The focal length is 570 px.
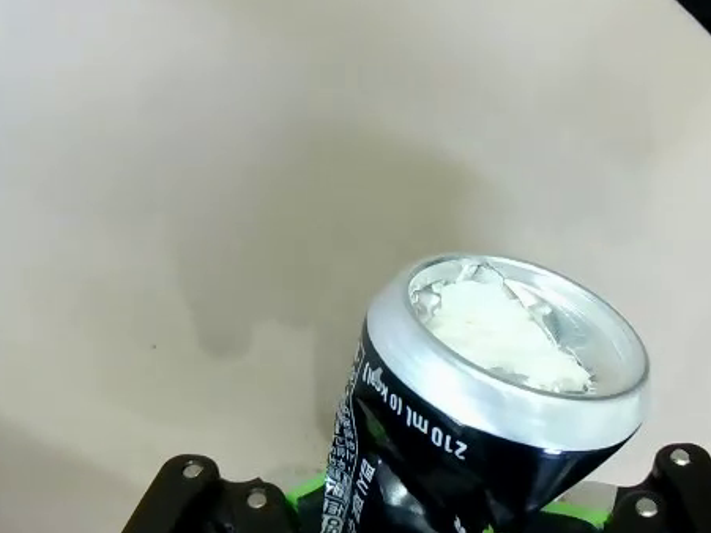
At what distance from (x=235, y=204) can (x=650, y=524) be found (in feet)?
0.393

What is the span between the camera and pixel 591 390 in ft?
0.281

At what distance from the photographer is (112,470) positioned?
0.169 meters

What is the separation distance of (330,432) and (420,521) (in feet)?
0.280

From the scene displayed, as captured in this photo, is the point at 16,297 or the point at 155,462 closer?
the point at 16,297

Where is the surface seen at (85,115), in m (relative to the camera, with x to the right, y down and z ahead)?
(-0.069, -0.038, 0.132)

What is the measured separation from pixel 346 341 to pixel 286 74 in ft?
0.243

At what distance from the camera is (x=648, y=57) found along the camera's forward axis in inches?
5.50

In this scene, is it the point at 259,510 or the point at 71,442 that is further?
the point at 71,442

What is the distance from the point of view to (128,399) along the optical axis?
0.526 ft

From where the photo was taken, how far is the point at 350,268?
15.3 centimetres

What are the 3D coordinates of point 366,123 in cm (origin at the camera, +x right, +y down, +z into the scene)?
(0.3, -3.6, 14.0)

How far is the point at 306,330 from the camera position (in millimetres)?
158

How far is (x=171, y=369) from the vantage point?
0.158 meters

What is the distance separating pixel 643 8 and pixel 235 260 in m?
0.133

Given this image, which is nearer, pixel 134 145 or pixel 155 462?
pixel 134 145

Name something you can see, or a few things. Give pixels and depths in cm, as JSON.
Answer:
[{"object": "can", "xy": [486, 424], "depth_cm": 7.8}]

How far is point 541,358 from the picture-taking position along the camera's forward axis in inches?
3.58
